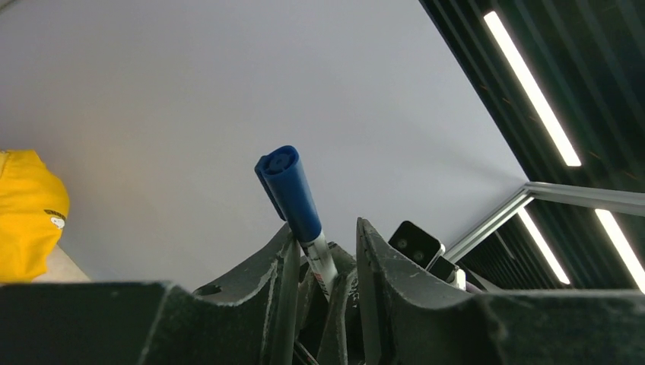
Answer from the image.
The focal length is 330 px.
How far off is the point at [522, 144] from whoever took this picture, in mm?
2731 mm
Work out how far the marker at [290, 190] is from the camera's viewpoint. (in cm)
9.7 cm
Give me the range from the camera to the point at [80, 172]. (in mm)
687 mm
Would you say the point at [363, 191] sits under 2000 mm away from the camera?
Yes
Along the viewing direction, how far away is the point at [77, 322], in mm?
33 mm
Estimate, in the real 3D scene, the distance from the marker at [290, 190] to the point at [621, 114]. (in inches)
99.0 in
